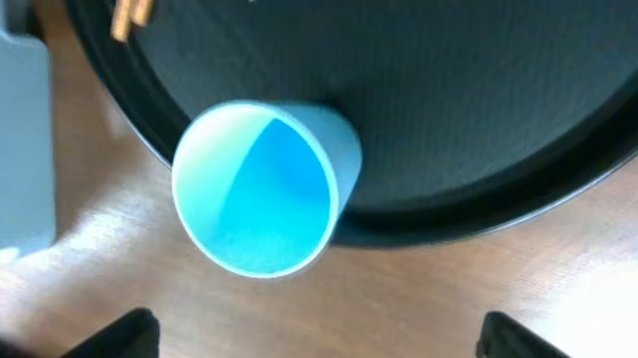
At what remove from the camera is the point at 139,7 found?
278mm

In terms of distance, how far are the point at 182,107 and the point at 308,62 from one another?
9.2 centimetres

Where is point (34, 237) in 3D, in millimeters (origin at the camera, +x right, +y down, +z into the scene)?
(-219, 45, 351)

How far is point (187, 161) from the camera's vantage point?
20.4cm

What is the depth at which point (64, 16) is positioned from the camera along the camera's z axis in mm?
310

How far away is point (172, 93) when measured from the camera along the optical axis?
293 mm

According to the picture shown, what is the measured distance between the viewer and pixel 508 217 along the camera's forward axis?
0.751 ft

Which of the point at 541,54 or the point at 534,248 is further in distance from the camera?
the point at 534,248

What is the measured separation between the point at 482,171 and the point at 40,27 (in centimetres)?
31.1

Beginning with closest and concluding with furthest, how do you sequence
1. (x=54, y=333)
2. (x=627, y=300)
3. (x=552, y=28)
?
1. (x=552, y=28)
2. (x=627, y=300)
3. (x=54, y=333)

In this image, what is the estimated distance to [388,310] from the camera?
0.944 ft

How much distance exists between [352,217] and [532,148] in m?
0.104

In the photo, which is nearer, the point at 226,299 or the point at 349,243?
the point at 349,243

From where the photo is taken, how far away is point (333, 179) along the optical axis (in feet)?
0.590

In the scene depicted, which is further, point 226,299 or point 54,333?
point 54,333

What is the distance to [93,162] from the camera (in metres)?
0.337

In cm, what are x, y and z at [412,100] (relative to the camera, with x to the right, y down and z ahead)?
(5.0, -4.2, 24.4)

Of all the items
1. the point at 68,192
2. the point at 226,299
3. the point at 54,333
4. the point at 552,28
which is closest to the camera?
the point at 552,28

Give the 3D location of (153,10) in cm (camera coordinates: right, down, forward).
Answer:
(-10.3, -10.5, 28.1)

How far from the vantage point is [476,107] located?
0.234 metres

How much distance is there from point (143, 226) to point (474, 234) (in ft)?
0.762

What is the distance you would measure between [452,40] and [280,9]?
0.096 meters

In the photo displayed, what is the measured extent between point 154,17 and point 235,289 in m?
0.189
